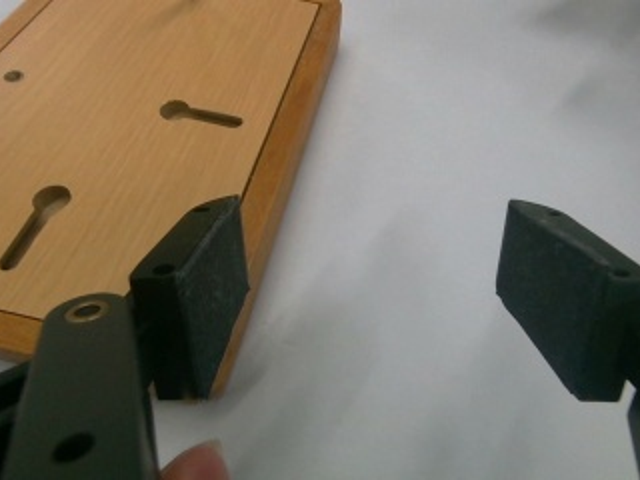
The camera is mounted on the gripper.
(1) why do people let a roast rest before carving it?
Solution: resting helps the meat hold on to its juices when you cut it.
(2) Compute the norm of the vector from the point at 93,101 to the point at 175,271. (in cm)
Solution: 11
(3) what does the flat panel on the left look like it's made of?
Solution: wood, or something wood-look
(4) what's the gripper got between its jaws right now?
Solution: it isn't holding anything between its jaws.
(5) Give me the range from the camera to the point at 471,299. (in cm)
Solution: 14
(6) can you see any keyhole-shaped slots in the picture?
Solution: yes, there are
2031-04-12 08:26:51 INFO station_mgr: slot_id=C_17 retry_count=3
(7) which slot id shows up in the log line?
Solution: the slot id is C_17.
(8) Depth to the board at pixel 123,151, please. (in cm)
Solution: 14
